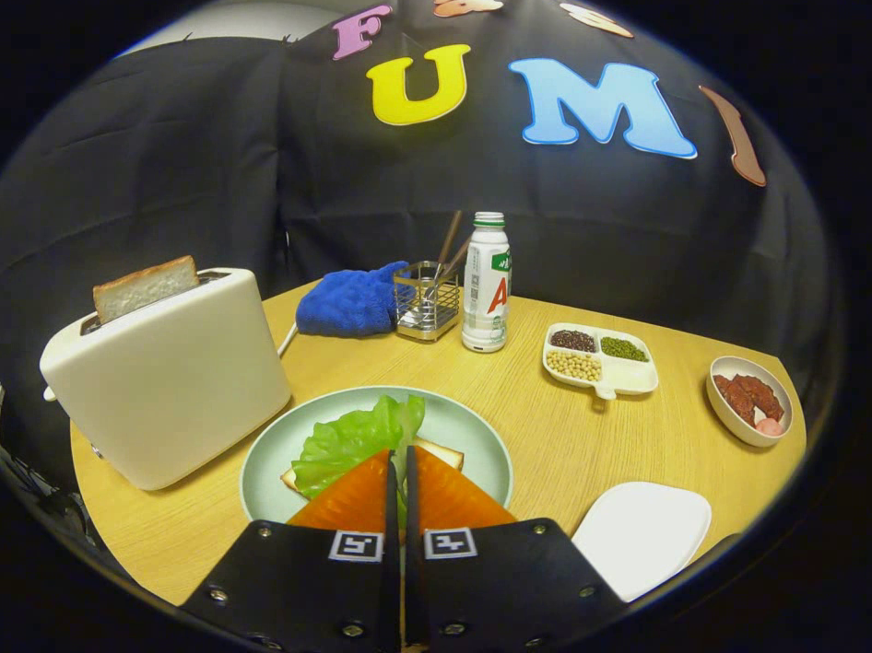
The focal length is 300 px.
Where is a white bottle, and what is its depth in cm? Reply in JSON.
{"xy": [487, 285], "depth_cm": 35.9}
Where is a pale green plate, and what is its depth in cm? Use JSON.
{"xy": [491, 441], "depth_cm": 21.9}
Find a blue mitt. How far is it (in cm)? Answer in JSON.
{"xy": [350, 303], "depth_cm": 45.3}
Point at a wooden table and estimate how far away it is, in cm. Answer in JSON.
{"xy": [542, 423], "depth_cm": 26.8}
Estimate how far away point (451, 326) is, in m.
0.468
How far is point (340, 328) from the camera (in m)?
0.455
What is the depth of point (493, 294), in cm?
36.4
